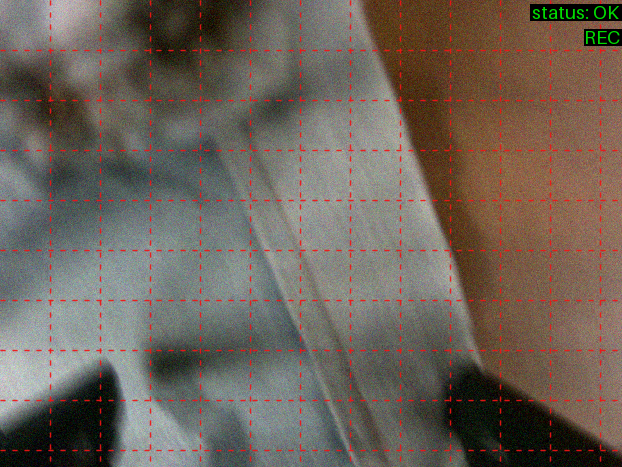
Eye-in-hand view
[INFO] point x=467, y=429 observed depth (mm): 90
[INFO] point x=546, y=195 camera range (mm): 83
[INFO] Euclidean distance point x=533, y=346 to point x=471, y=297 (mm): 17
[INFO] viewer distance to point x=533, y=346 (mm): 92
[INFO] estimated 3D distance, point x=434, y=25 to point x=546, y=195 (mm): 38
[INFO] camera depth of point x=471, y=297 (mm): 91
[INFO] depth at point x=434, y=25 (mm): 77
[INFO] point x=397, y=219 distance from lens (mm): 82
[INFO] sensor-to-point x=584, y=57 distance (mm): 75
